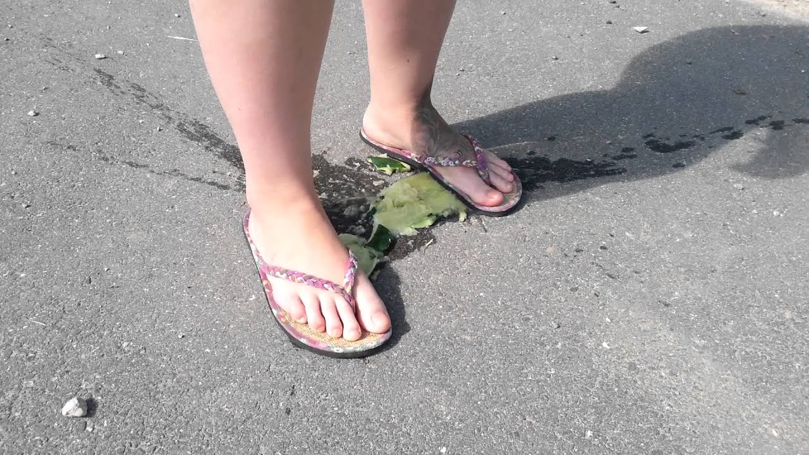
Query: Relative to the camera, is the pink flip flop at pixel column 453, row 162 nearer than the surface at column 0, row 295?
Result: no
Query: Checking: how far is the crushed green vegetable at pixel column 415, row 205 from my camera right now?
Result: The crushed green vegetable at pixel column 415, row 205 sits about 1.179 m away.
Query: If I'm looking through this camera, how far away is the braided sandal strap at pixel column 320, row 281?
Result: Roughly 1.016 m.
